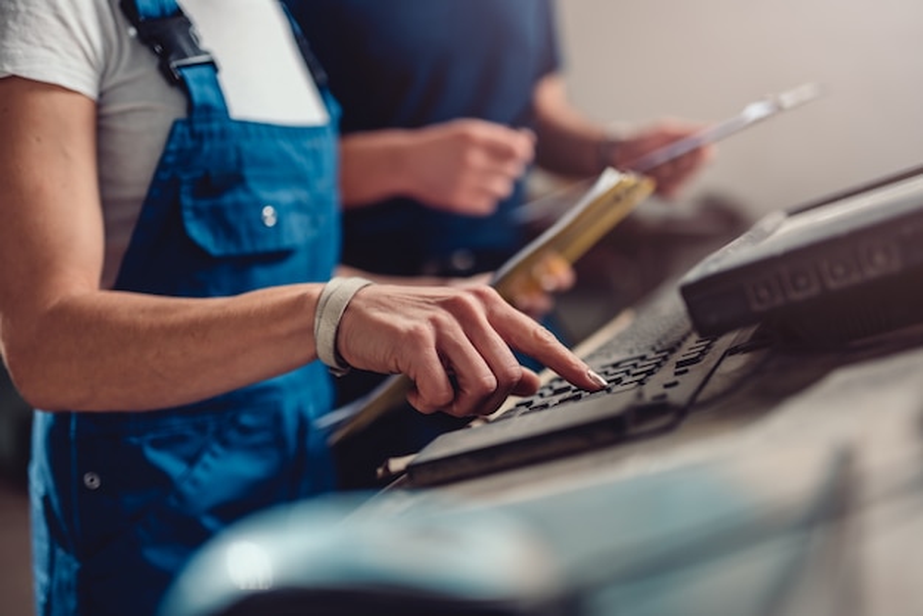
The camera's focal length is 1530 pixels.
Looking at this picture, how long is the overall buckle (centimeters)? Number only.
7.1
Let's figure out how wide the overall buckle is. Report lengths in centimeters. Number only.
4.3
how long the clipboard at 512,274 in real life
Report lengths in centimeters. Number only.
33.3
The white wristband: how long (centimeters)? Number only.
6.0
distance camera the overall buckle
Report lengths in centimeters. Number only.
119.8
